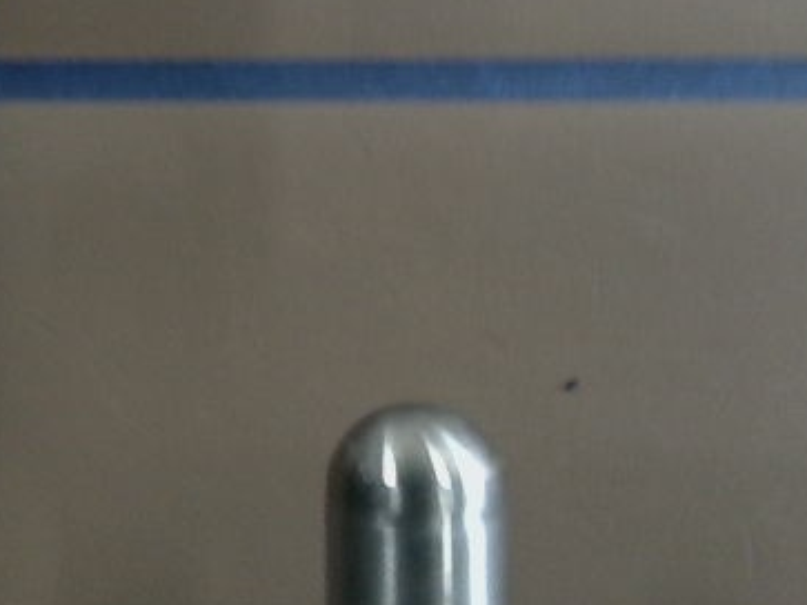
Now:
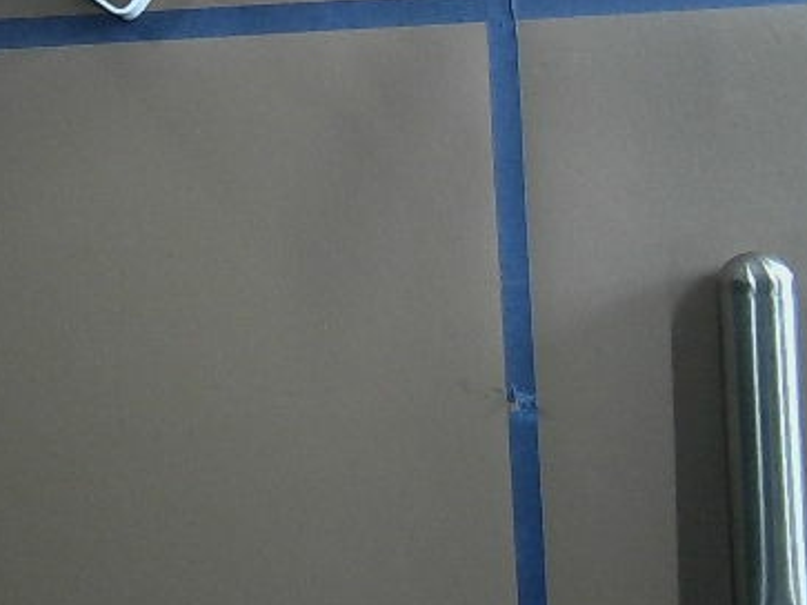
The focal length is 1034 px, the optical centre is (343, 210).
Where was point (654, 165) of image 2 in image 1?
[169, 332]
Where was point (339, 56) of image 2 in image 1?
out of view
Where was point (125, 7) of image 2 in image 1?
out of view
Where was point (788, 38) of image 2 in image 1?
[386, 153]
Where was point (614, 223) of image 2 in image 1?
[101, 417]
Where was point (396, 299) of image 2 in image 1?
out of view
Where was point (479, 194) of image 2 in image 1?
out of view
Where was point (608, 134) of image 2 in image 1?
[102, 279]
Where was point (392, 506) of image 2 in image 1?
out of view
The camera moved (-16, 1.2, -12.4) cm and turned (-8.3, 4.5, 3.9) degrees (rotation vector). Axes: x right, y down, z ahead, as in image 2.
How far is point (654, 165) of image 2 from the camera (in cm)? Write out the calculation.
Match in image 1: (169, 332)
Lens distortion: small
Without the rotation = (169, 332) rotated by (8.3, -4.5, -3.9) degrees = (89, 197)
Disparity in x = 89 − 654 = -565 px
Pixels from centre = 89 − 343 = -254 px
Depth = (focal length × move right − pixels from centre × move ahead) ÷ disparity = (1034 × (-16) − (-254) × (-12.4)) ÷ (-565) = (-16544 − 3149.6) ÷ (-565) = -19693.6 ÷ (-565) = 34.9 cm
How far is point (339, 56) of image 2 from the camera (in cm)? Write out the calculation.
Match in image 1: out of view, so can't triangulate
Depth by eye ≈ 34.5 cm
